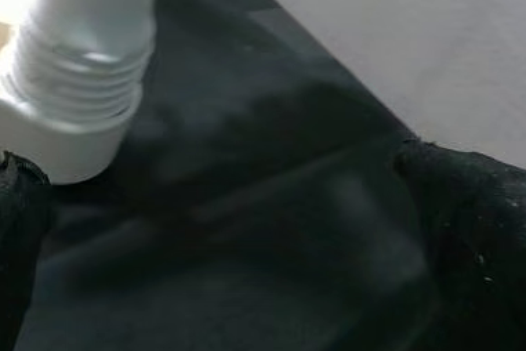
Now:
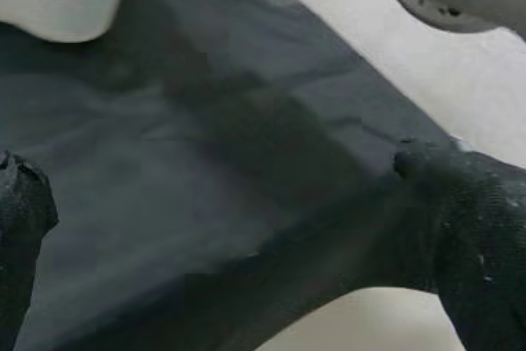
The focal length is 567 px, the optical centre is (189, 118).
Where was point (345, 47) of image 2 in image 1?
[379, 109]
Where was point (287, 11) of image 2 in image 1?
[315, 68]
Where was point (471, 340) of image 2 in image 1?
on the gripper
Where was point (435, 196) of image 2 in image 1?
on the gripper
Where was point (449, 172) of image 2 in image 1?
on the gripper
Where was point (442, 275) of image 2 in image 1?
on the gripper
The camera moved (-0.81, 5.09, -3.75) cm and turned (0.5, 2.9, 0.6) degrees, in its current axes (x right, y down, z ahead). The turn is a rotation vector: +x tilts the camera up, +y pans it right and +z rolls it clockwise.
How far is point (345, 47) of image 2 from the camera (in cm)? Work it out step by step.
In image 1: (379, 109)
Lens distortion: small
With the camera's turn undone = (379, 109) rotated by (-0.5, -2.9, -0.6) degrees = (347, 112)
Disparity in y = 112 - 47 = 65 px
Pixels from centre = 112 - 118 = -6 px
Depth = (focal length × move down - pixels from centre × move ahead) / disparity = (567 × 5.09 - (-6) × (-3.75)) / 65 = (2886.03 - 22.5) / 65 = 2863.53 / 65 = 44.1 cm
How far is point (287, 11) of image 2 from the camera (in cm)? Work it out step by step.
In image 1: (315, 68)
Lens distortion: small
With the camera's turn undone = (315, 68) rotated by (-0.5, -2.9, -0.6) degrees = (285, 72)
Disparity in y = 72 - 11 = 61 px
Pixels from centre = 72 - 118 = -46 px
Depth = (focal length × move down - pixels from centre × move ahead) / disparity = (567 × 5.09 - (-46) × (-3.75)) / 61 = (2886.03 - 172.5) / 61 = 2713.53 / 61 = 44.5 cm
